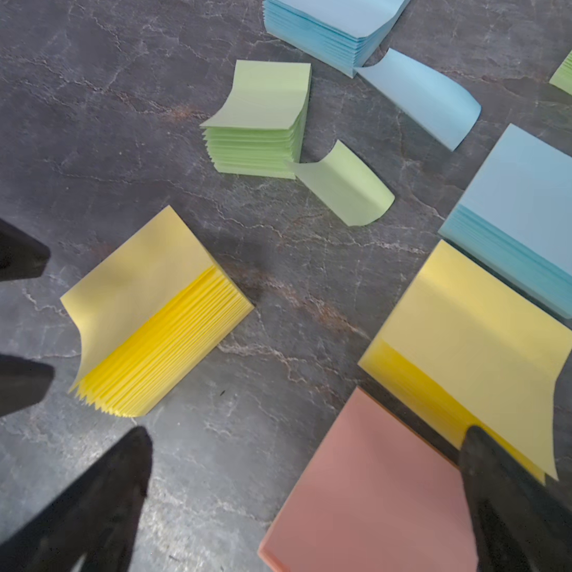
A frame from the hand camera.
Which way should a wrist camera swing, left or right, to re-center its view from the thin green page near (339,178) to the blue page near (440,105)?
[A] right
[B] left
A
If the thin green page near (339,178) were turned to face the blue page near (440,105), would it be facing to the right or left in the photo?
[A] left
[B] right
B
